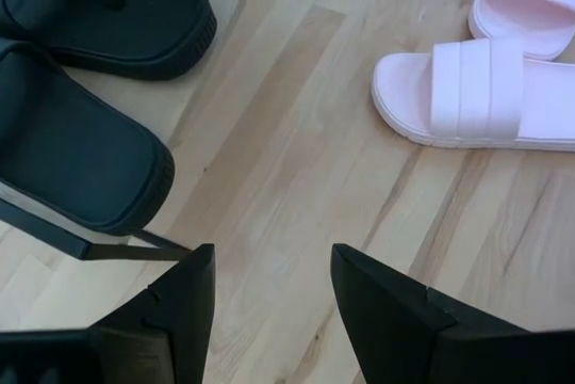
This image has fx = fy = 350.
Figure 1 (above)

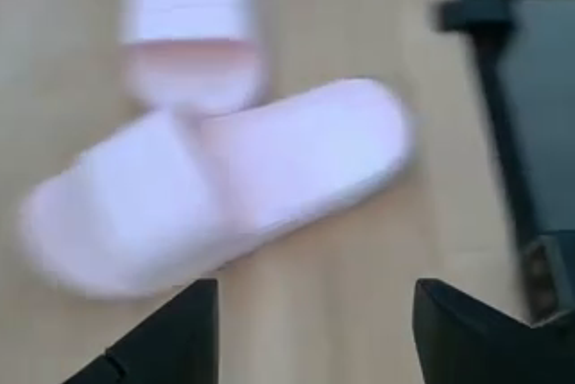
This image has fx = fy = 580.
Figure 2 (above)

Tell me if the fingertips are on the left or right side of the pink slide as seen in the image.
Right.
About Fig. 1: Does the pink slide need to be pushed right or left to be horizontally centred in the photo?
Left.
